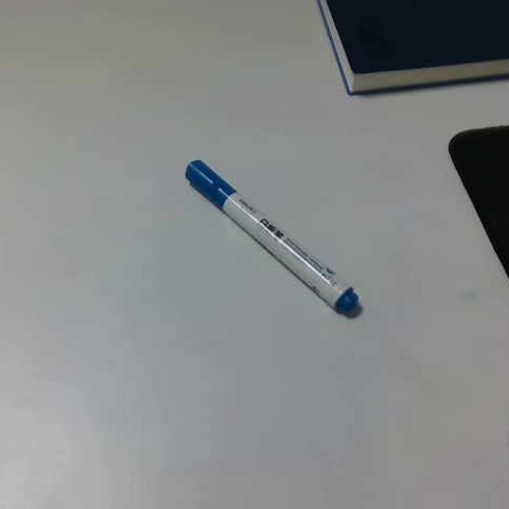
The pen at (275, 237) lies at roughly 15.1 in from the camera.
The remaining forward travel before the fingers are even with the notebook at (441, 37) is 16.0 in.
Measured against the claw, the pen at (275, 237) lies right.
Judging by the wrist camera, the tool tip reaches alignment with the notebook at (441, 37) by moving up.
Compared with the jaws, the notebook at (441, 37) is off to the right.
